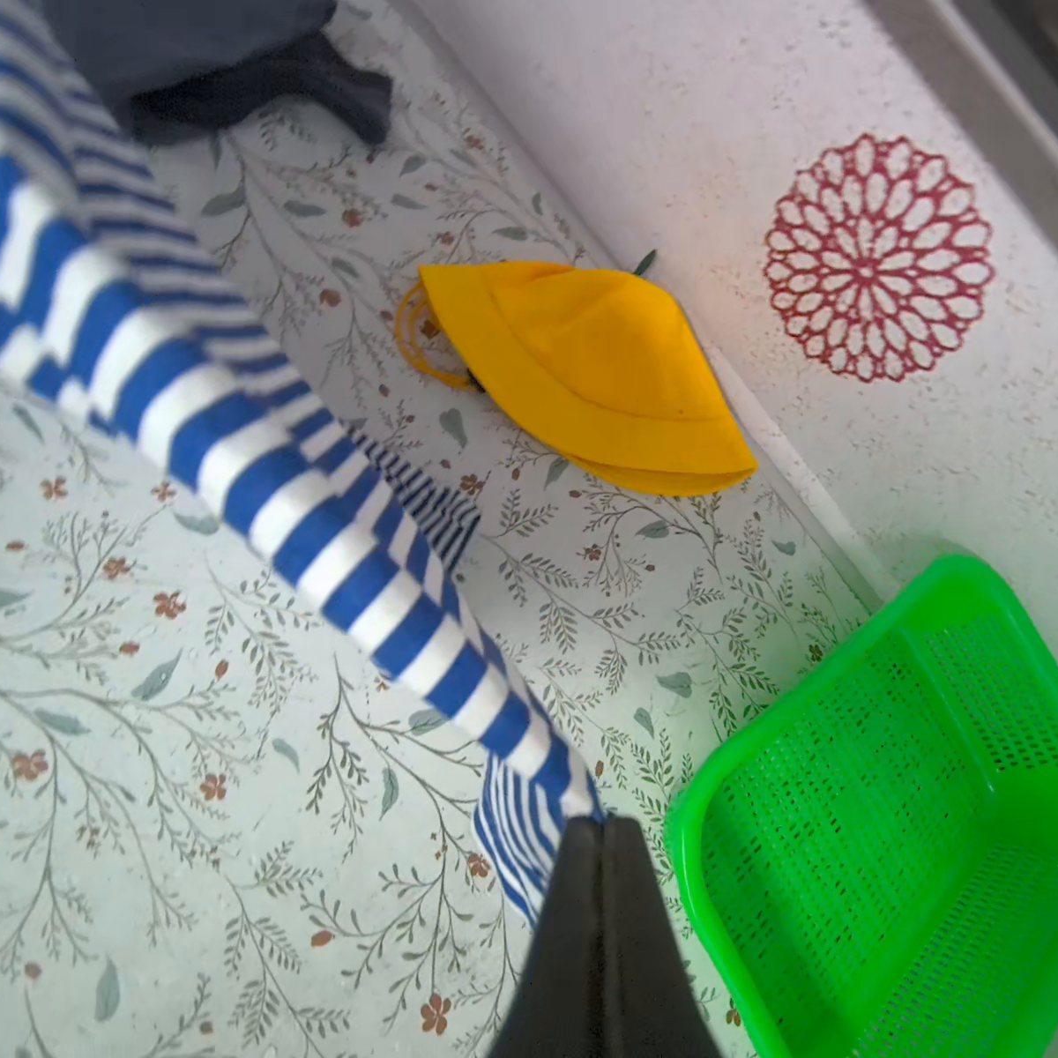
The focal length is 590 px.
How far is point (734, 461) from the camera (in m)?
0.543
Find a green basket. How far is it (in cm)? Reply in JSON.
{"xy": [907, 778], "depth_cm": 52.3}
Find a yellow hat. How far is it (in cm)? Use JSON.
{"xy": [590, 368], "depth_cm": 50.5}
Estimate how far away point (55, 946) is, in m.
0.303
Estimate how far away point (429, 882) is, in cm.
37.2
